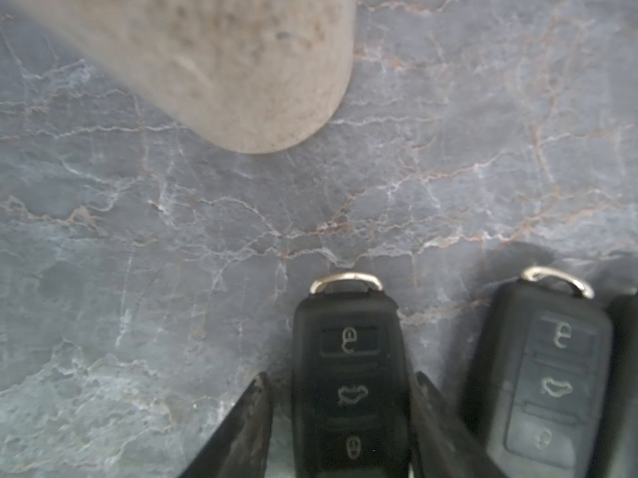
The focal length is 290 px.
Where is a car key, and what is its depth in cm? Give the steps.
Location: (348, 348)
Edge pixels: (293, 376), (407, 374)
Size in the image = sqrt((407 - 293)**2 + (376 - 374)**2) = 114 px
Actual size ~ 3.1 cm
Distance = focal length * actual size / size in the image = 290 * 3.1 / 114 = 7.9 cm
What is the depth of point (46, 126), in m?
0.10
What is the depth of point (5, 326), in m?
0.10
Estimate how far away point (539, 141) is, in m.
0.10
